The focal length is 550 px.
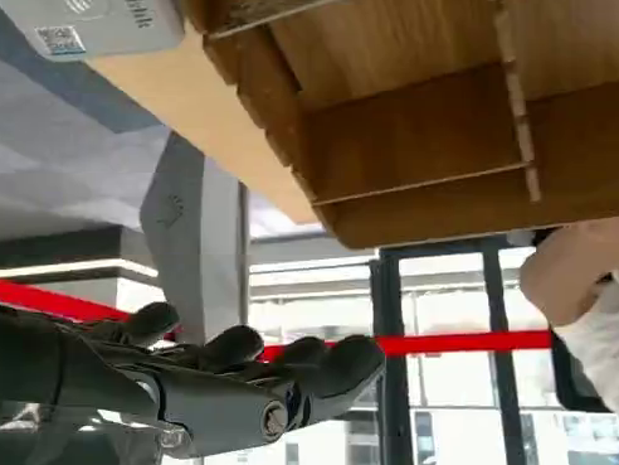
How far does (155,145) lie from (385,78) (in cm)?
195.5

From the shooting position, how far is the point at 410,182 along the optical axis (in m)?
0.26

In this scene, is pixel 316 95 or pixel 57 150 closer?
pixel 316 95

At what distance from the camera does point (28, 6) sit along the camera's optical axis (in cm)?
24.6

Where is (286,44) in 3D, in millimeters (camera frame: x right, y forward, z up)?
(-11, 251, 87)

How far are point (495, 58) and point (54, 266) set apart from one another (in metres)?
3.40

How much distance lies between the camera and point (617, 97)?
0.25 metres

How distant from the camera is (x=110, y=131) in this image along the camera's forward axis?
1.95 metres

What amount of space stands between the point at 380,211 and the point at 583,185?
0.294 feet

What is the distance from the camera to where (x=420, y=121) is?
0.866ft

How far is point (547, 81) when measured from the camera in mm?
257

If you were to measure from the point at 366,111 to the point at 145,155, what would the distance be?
204.0 cm

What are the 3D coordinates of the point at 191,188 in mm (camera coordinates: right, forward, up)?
(-324, 1458, 121)

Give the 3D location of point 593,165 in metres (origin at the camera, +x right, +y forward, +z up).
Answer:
(0.120, 0.251, 0.029)

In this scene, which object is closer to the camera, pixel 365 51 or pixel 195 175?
pixel 365 51

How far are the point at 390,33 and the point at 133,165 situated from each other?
2201mm

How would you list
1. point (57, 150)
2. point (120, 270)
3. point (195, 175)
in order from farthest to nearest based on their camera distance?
point (120, 270) > point (57, 150) > point (195, 175)

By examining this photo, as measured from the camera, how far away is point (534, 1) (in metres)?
0.22

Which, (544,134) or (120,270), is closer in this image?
(544,134)

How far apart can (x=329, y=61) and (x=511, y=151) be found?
9.0cm

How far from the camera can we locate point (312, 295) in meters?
3.76

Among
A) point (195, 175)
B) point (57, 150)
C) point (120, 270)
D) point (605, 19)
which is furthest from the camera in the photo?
point (120, 270)

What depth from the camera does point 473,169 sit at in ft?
0.81
